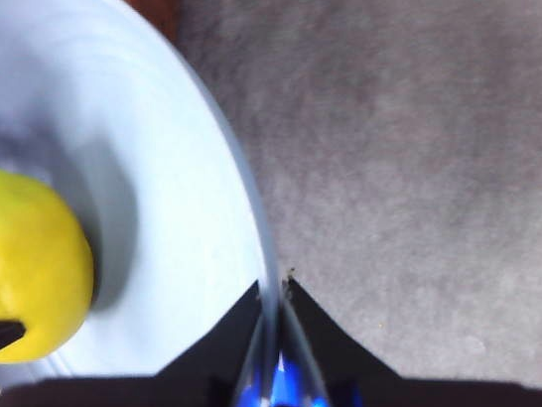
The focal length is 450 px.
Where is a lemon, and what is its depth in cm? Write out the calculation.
Location: (21, 250)
Edges: (21, 175), (21, 360)
Span in the image = 360 - 175 = 185 px
Physical span ≈ 7.8 cm
Depth = focal length · physical span / span in the image = 450 · 7.8 / 185 = 19.0 cm
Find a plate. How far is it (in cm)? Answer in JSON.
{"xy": [73, 96], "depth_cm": 18.1}
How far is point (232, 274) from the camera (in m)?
0.149
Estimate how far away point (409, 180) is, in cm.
22.7
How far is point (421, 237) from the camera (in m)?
0.225
